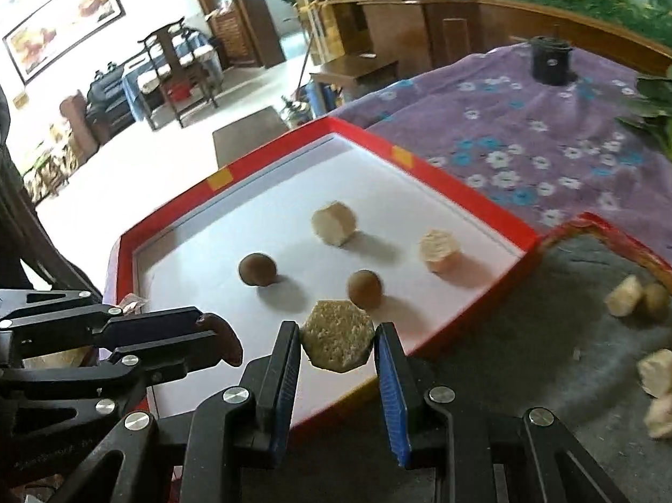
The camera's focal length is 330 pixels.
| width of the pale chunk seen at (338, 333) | 1.0 inches |
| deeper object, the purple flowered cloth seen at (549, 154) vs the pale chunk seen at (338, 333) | the purple flowered cloth |
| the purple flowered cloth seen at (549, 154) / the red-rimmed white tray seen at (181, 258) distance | 14.1 inches |
